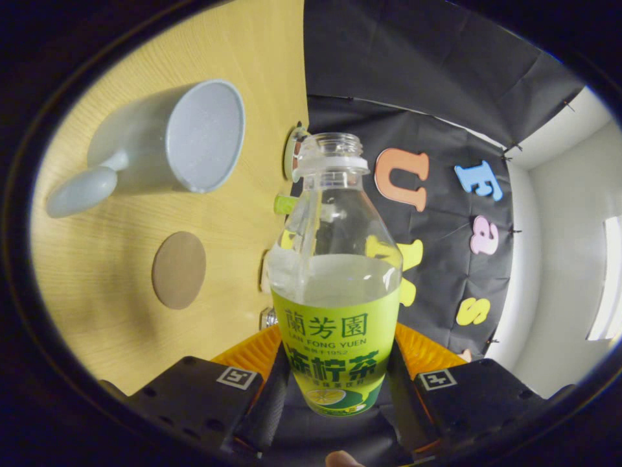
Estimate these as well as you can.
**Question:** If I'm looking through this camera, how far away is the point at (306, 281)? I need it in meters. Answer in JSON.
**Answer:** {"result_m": 0.077}

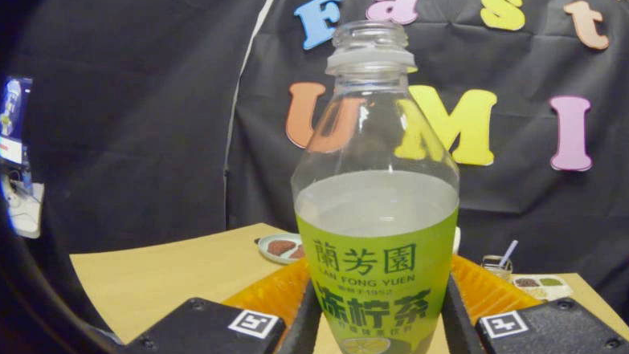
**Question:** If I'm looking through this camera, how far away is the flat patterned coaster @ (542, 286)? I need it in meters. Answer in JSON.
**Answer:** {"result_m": 0.411}

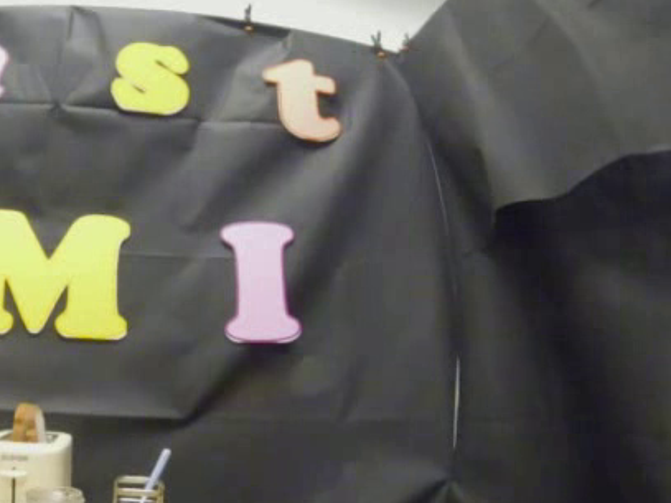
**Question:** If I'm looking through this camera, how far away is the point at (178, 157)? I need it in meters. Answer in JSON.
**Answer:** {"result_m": 1.112}

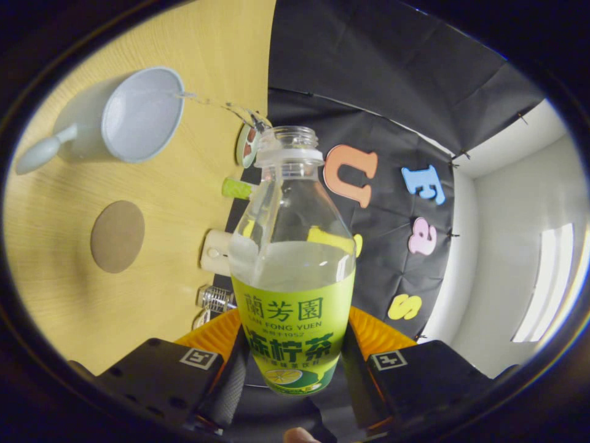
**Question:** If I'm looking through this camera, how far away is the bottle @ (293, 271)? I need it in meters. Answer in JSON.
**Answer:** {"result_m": 0.075}

